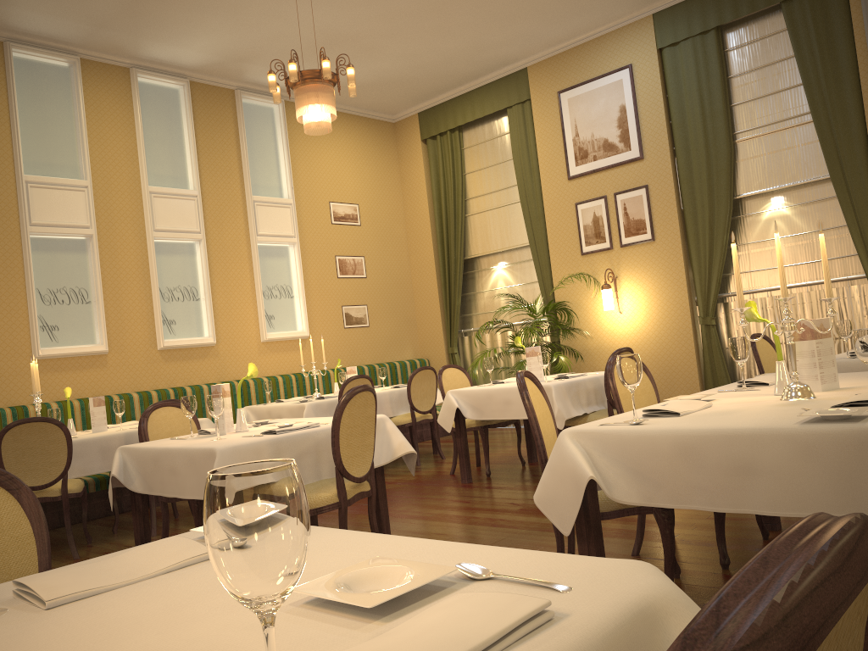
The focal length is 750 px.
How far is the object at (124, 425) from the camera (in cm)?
635.3
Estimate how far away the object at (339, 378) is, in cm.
783.5
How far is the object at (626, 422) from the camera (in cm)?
250.9
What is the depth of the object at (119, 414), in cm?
574.9
